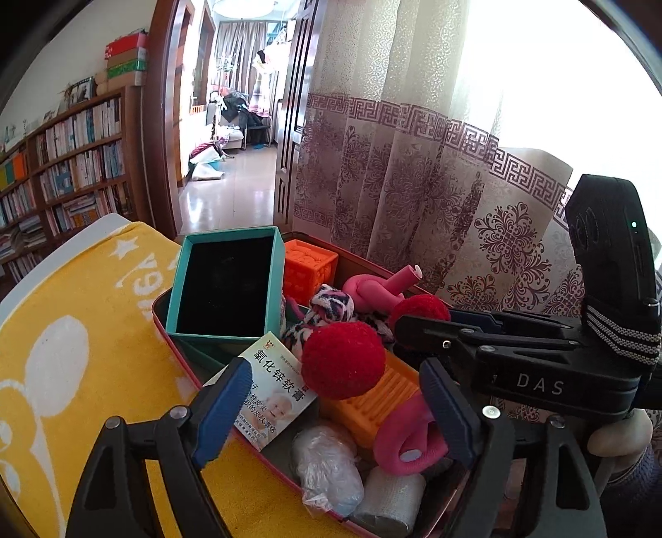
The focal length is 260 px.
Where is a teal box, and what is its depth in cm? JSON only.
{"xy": [228, 275], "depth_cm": 17.3}
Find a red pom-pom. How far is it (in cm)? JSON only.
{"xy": [343, 359], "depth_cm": 10.8}
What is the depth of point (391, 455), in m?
0.100
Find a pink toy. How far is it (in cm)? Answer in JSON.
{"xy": [410, 443], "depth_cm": 10.3}
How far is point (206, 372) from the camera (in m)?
0.182
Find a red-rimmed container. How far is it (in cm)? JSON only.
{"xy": [201, 365], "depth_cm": 18.0}
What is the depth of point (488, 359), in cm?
8.3
